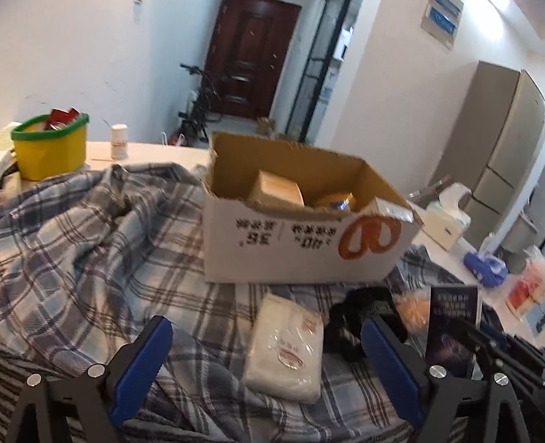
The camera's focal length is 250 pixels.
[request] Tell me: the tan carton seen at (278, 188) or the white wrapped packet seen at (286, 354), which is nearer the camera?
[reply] white wrapped packet
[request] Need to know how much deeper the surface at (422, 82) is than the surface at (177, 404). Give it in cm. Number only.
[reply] 121.4
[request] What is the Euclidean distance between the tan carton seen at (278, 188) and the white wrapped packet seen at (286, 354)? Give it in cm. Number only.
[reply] 18.2
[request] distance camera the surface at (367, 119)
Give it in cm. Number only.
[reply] 148.7
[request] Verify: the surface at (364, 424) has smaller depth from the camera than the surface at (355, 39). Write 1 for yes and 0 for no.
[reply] 1
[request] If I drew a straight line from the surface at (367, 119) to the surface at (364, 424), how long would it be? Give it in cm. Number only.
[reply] 168.1
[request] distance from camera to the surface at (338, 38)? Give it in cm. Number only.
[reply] 190.6
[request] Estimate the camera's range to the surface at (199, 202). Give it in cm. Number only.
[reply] 31.1
